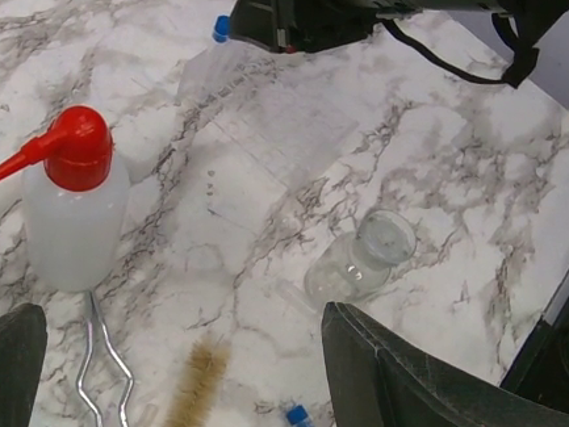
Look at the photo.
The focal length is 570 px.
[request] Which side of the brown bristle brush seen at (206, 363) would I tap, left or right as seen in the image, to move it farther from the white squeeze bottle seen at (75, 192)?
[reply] left
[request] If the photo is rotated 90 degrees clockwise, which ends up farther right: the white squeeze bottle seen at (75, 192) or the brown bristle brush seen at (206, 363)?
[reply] the white squeeze bottle
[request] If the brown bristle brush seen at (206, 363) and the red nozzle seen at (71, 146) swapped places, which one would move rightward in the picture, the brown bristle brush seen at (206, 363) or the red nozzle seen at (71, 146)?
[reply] the red nozzle
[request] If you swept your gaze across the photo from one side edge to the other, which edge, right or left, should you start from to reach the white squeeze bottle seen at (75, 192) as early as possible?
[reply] left
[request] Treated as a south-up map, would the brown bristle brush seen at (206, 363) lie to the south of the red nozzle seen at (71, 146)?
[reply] no
